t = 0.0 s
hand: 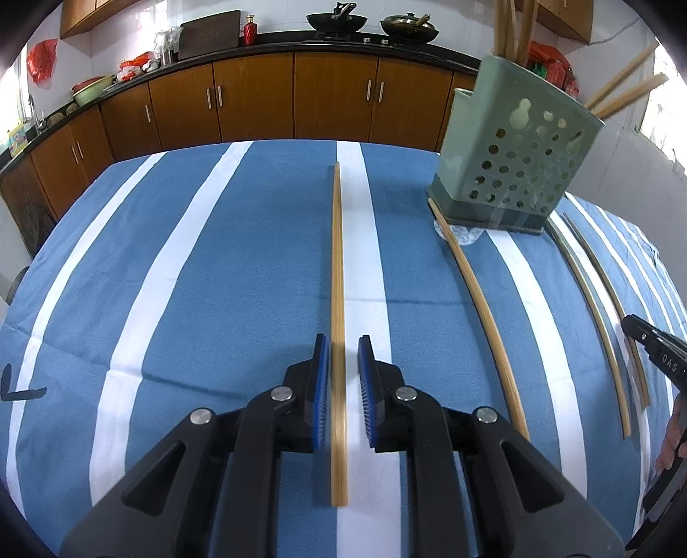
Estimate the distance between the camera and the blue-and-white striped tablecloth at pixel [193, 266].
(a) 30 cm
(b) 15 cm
(b)
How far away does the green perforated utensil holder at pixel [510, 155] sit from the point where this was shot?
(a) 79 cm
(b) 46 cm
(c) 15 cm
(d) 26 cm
(c)
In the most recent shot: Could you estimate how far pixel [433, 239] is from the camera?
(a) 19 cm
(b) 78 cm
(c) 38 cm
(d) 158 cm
(a)
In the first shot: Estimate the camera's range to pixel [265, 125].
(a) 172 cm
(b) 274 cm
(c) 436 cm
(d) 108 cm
(d)
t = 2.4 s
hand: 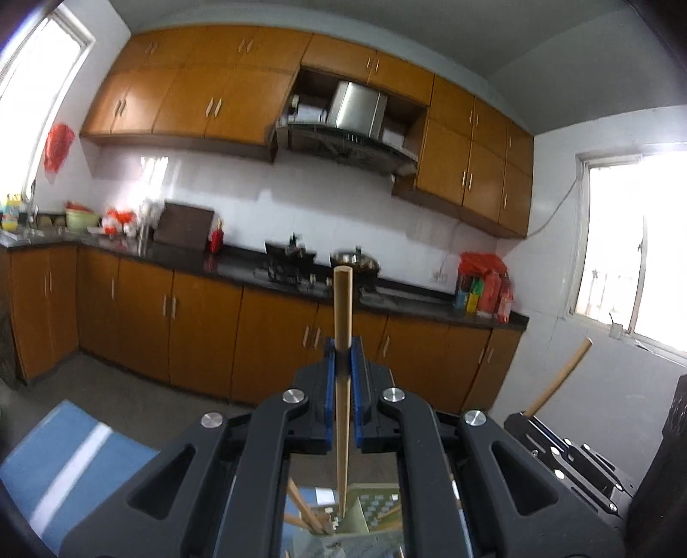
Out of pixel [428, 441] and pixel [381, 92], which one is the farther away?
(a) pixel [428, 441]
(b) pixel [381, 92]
(b)
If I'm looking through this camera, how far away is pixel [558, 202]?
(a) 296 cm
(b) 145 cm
(b)
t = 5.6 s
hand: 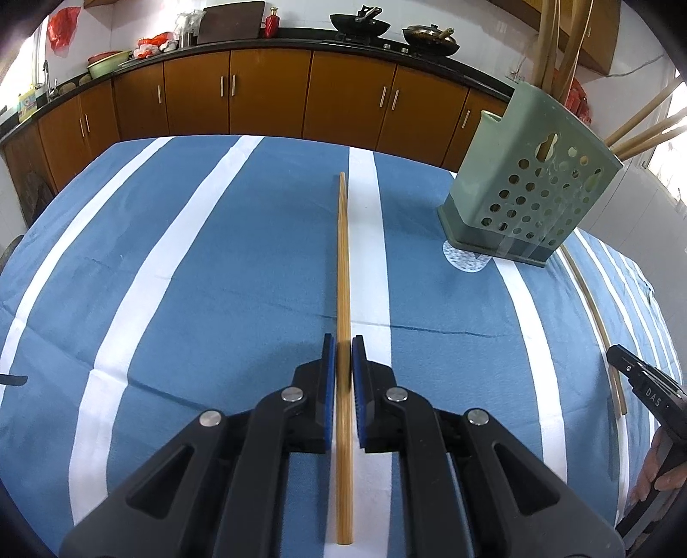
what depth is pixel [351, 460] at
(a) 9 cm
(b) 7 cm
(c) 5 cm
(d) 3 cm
(a)
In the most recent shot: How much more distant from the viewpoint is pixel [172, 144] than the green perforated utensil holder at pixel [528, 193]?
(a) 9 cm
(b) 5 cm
(a)
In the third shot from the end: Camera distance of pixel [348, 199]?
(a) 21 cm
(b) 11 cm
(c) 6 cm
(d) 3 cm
(a)
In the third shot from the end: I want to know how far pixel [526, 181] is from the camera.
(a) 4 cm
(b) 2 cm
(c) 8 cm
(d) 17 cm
(d)
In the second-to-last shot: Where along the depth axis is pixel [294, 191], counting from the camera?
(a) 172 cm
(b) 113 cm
(a)
